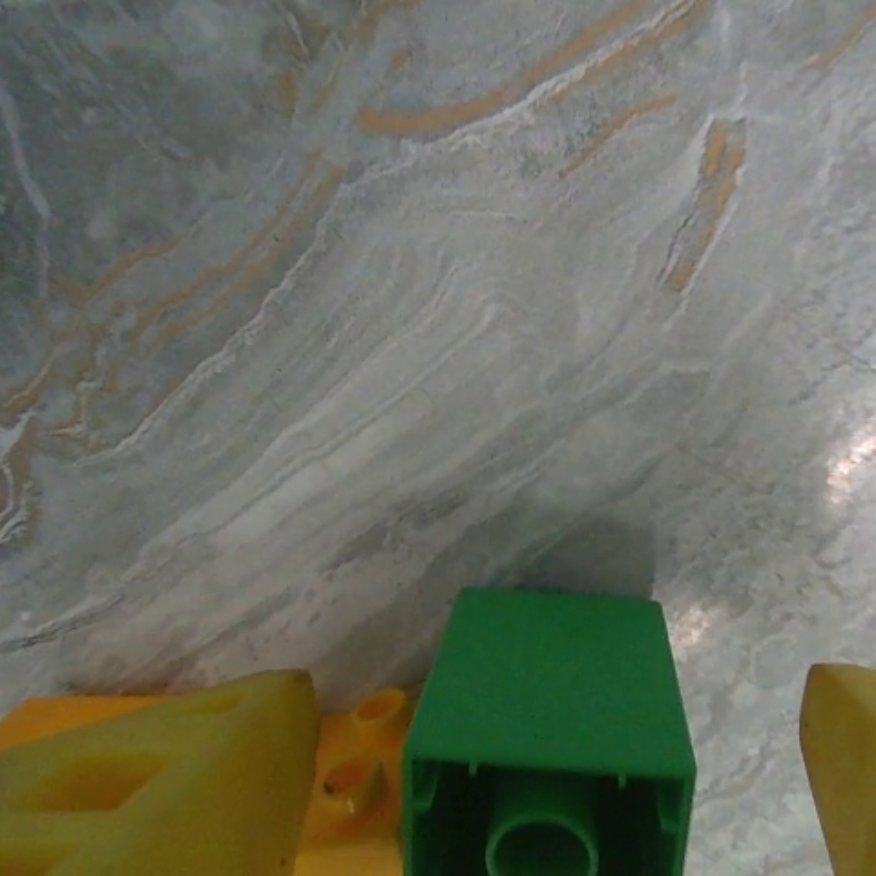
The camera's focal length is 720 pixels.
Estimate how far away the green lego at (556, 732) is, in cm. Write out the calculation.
Real span ≈ 3.2 cm
Opposite edges: (409, 732), (688, 732)
Span in the image = 688 - 409 = 279 px
Distance from the camera = focal length × real span / span in the image = 720 × 3.2 / 279 = 8.3 cm
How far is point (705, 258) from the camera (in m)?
0.102
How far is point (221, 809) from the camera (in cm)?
6.9
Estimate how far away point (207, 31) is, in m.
0.098
